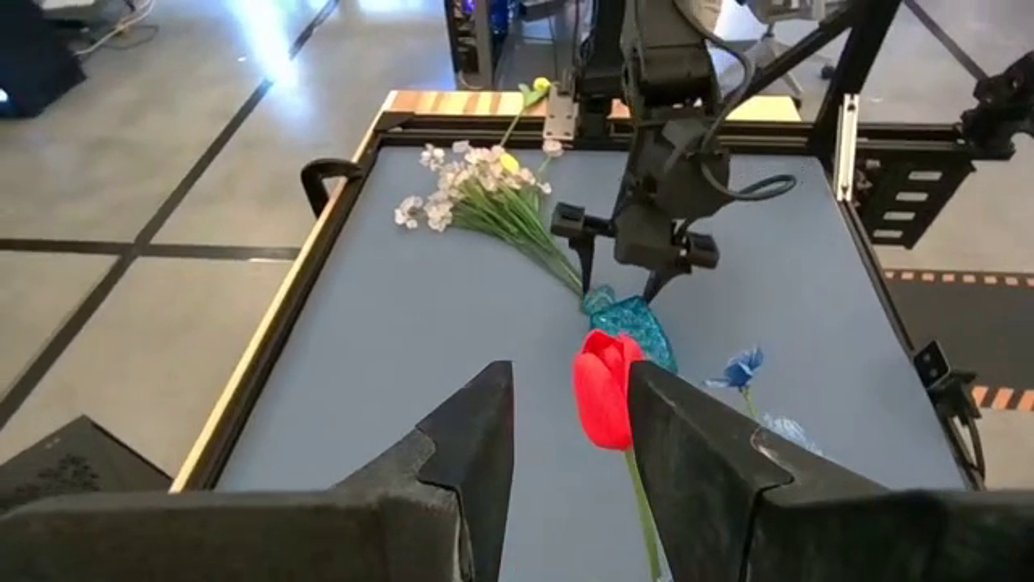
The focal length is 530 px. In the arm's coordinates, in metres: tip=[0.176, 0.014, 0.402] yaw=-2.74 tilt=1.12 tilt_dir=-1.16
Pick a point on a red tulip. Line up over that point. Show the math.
Red tulip: pixel (609, 388)
Spot straight below the gripper: below the image
Gap right in the image ~ 0.021 m
Gap up in the image ~ 0.051 m
Image right, in the arm's axes = (cos(yaw), sin(yaw)) = (cos(-2.74), sin(-2.74)) = (-0.920, -0.391)
Image up, in the arm's axes = (-sin(yaw), cos(yaw)) = (0.391, -0.920)
Move = gap right * image right + gap up * image up = 0.021 * (-0.920, -0.391) + 0.051 * (0.391, -0.920) = (0.001, -0.055) m
New position = tip + move = (0.176, 0.014) + (0.001, -0.055) = (0.177, -0.041) m
Length of the move = sqrt(0.001**2 + (-0.055)**2) = 0.055 m
Lined up before the move (within 0.02 m)? 0.055 >= 0.02, so no
